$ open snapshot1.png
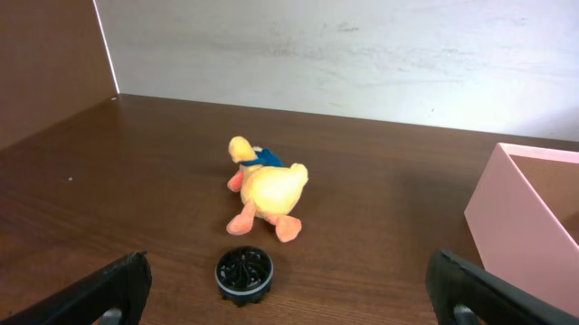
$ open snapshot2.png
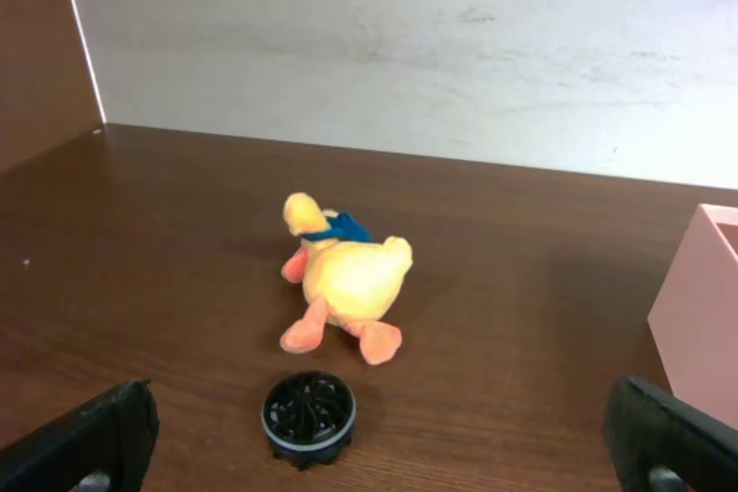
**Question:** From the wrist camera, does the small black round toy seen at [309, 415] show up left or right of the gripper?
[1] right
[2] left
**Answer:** 2

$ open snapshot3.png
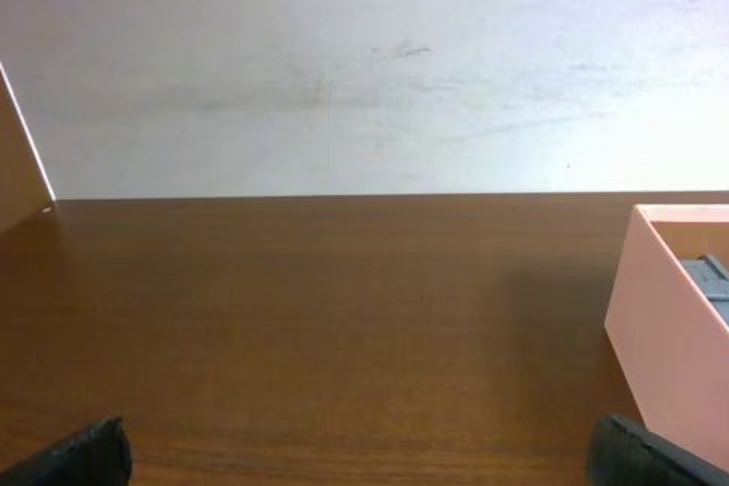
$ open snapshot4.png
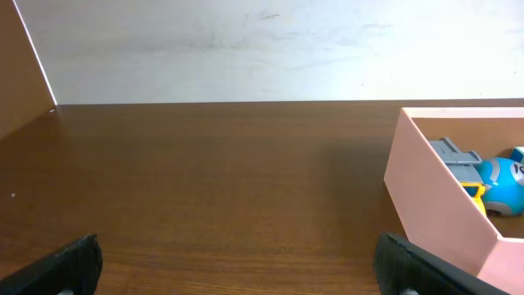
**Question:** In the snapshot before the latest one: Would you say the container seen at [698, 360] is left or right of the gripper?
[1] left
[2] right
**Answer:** 2

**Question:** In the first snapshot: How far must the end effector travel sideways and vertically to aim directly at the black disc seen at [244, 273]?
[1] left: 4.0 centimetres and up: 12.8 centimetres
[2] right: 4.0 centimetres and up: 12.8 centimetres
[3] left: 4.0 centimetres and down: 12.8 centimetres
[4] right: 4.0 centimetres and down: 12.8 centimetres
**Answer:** 3

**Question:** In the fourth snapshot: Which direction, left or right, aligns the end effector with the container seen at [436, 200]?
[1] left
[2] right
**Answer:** 2

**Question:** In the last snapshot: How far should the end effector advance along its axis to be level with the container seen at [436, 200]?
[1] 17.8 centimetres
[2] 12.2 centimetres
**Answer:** 2

